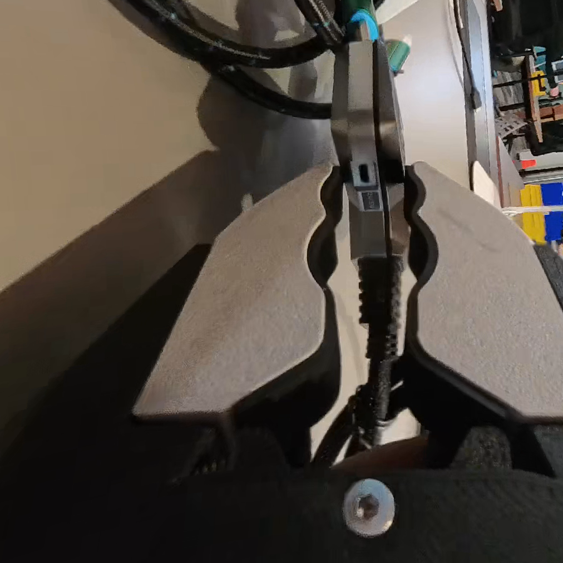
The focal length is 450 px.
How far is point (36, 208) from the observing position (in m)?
0.108

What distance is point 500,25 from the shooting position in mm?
3350

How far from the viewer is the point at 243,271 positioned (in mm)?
93

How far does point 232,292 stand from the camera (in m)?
0.089

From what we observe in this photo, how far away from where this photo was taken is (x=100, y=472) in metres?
0.069

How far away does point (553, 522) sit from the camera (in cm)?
4.9

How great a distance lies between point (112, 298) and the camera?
12.2cm

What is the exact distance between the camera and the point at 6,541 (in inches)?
2.56

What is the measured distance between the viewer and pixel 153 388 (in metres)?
0.077
